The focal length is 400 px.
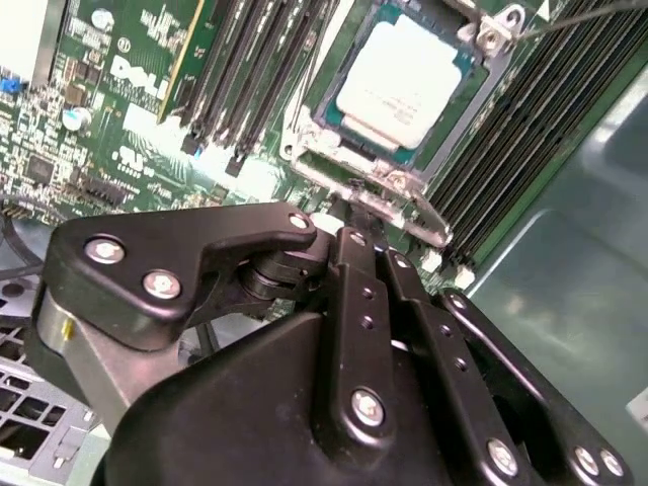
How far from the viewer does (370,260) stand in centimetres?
11.9

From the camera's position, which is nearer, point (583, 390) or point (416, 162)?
point (583, 390)

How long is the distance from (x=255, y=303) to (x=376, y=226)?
0.058 meters

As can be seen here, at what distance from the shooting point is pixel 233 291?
0.107m

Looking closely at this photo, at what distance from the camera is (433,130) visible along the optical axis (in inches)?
7.18

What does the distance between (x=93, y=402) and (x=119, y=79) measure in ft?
0.506

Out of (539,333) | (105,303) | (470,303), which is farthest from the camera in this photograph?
(539,333)

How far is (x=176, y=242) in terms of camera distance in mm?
82

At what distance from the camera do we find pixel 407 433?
2.77 inches

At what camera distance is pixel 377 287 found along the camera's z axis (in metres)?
0.099

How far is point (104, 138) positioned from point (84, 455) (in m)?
0.138

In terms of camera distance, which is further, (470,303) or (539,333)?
(539,333)

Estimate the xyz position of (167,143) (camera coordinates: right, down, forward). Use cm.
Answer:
(-7.2, -4.6, 18.8)

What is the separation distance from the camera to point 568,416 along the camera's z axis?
3.50 inches

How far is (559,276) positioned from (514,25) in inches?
4.20

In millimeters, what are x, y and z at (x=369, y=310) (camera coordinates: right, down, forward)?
(10, 15, 88)

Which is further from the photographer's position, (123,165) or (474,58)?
(123,165)

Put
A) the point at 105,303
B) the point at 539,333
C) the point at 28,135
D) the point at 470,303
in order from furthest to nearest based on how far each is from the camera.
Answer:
1. the point at 28,135
2. the point at 539,333
3. the point at 470,303
4. the point at 105,303

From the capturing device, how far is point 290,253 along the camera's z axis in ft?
0.363

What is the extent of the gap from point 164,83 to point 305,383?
6.17 inches

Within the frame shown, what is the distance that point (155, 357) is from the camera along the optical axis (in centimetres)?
7.0

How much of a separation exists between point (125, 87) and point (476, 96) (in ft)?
0.511

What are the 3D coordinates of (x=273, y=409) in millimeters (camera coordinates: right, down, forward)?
(-8, 26, 63)
